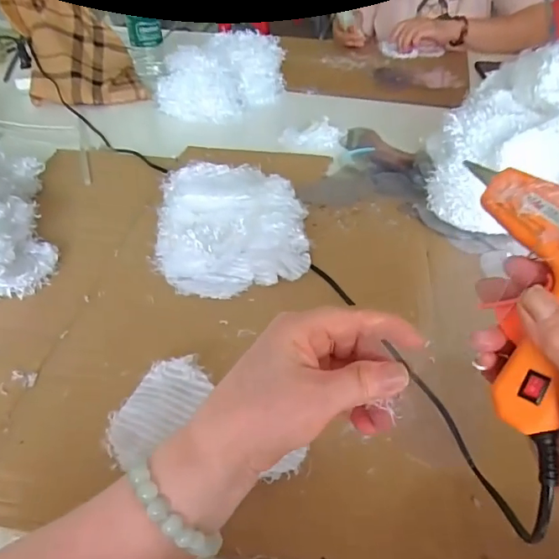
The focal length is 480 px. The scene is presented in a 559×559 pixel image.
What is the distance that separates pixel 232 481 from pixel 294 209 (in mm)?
355

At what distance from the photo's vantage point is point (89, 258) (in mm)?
545

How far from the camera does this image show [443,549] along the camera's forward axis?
31.8 centimetres

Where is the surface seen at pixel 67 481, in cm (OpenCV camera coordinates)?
(-15.3, 14.6, 34.7)

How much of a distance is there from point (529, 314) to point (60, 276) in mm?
464

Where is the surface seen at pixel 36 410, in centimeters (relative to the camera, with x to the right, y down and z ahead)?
(-19.9, 10.8, 39.4)

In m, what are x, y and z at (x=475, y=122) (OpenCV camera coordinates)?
(0.232, -0.185, 0.568)

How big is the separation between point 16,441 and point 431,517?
1.033 feet

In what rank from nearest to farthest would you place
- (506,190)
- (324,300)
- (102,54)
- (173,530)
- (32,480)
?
(173,530) → (506,190) → (32,480) → (324,300) → (102,54)

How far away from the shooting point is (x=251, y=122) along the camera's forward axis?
2.810 feet

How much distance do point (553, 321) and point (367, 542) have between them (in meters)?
0.197

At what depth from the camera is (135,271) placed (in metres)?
0.527

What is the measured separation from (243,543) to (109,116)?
823mm

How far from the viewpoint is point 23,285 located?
49.1 cm

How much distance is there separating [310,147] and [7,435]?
574mm

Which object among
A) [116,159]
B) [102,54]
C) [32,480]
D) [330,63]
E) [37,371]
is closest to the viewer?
[32,480]

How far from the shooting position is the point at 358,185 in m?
0.665

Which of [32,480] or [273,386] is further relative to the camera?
[32,480]

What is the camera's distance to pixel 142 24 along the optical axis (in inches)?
37.64

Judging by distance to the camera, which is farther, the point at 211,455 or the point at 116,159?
the point at 116,159

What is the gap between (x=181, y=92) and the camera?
0.837 metres

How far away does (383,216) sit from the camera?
60.9cm
